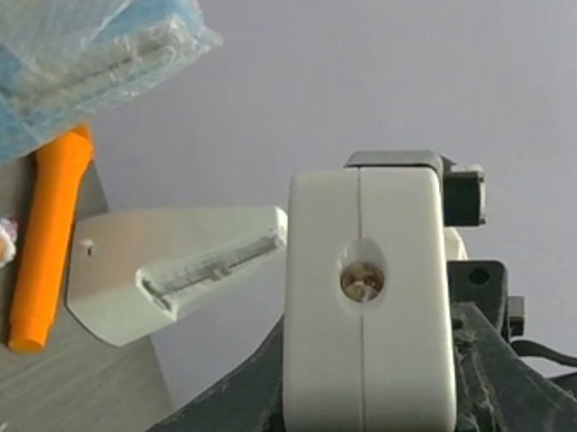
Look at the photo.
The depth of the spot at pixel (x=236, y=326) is 863 millimetres.
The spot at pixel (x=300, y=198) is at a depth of 96 millimetres.
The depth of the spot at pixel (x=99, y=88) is 574 millimetres.
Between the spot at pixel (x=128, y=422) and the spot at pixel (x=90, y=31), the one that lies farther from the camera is the spot at pixel (x=128, y=422).
